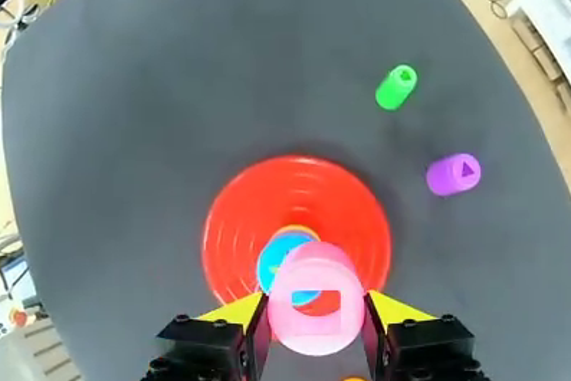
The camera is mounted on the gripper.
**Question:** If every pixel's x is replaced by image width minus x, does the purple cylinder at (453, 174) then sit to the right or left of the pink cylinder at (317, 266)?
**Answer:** Left.

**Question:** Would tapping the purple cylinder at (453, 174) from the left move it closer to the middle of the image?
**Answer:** No.

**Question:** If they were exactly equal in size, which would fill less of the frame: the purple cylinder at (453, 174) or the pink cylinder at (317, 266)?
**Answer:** The purple cylinder.

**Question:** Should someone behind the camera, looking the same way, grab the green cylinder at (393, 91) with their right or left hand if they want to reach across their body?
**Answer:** Left.

